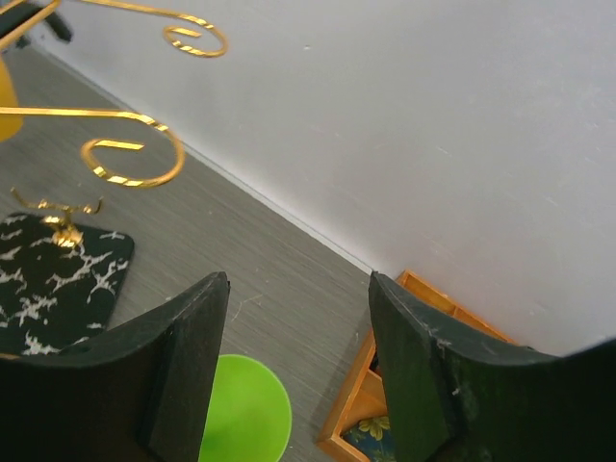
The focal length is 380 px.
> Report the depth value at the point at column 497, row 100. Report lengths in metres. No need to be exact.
The point at column 497, row 100 sits about 0.38 m away.
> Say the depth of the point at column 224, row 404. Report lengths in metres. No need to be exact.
Close to 0.28 m.
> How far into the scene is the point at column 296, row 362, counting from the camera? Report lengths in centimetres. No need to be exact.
About 45 cm from the camera.
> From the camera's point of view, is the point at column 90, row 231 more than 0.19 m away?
yes
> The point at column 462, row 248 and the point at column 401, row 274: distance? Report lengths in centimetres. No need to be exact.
I get 9 cm.
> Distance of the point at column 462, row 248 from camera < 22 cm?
no
